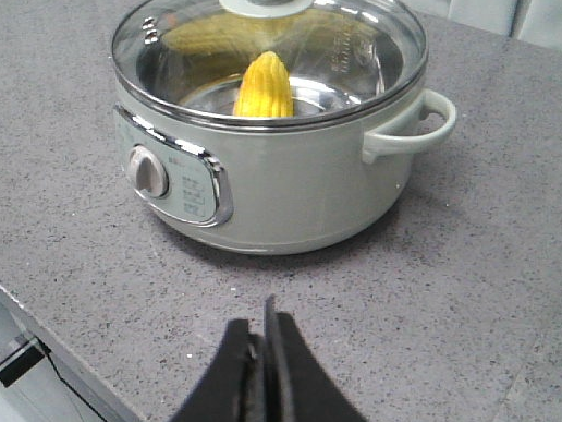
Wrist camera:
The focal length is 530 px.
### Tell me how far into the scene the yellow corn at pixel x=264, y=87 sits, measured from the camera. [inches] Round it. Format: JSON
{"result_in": 17}

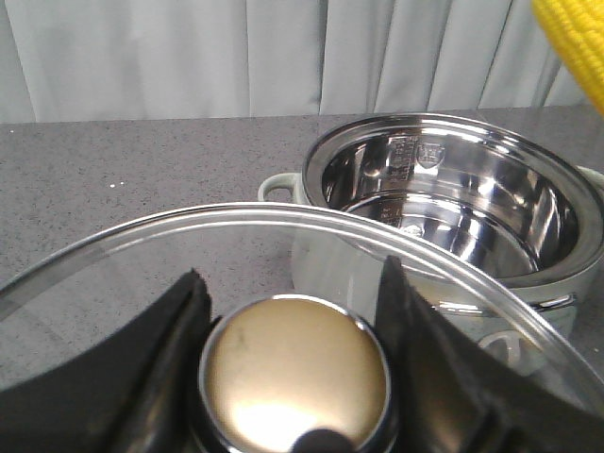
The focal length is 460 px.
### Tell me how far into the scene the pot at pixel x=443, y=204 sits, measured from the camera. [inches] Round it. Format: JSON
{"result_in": 18}

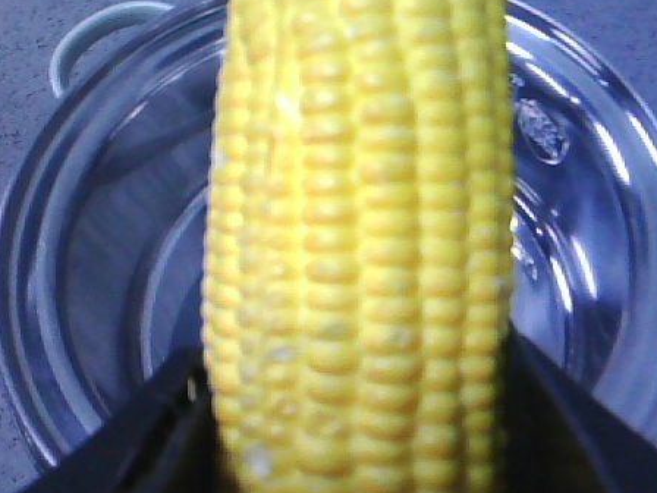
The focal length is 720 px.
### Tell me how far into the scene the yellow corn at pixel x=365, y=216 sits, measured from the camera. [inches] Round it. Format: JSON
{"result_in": 3}

